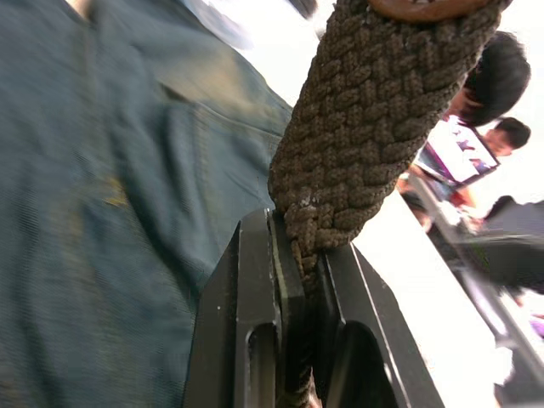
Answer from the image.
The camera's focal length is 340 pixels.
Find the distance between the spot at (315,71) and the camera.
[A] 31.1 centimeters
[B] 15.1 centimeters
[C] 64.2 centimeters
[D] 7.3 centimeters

D

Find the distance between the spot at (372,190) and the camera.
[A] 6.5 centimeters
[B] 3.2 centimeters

A

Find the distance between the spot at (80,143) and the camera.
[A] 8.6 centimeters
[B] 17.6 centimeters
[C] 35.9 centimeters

B

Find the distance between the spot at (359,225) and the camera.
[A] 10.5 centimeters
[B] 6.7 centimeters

B

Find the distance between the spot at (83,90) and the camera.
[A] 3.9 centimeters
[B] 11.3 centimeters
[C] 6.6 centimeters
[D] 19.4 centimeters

D

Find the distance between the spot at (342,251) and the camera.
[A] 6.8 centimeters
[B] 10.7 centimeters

A

